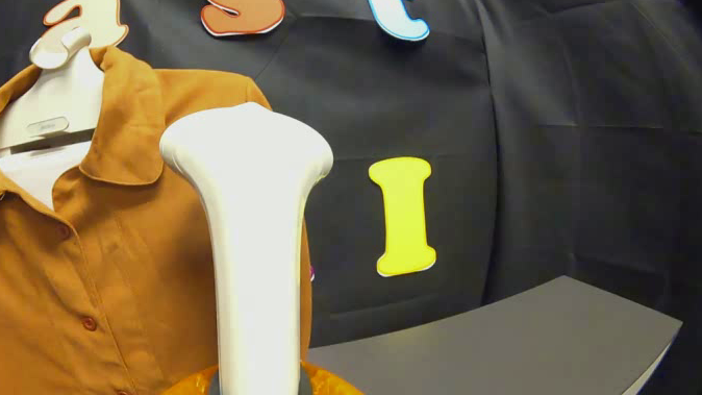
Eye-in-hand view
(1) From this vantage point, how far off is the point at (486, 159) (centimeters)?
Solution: 86.7 cm
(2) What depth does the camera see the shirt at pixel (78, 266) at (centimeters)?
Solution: 20.0 cm
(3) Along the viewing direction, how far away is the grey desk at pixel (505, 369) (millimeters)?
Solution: 307 mm
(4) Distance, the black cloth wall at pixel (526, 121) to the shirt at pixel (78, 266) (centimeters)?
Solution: 98.5 cm
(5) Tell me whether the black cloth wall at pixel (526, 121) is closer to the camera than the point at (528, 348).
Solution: No
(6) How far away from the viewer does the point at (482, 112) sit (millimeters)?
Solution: 858 mm
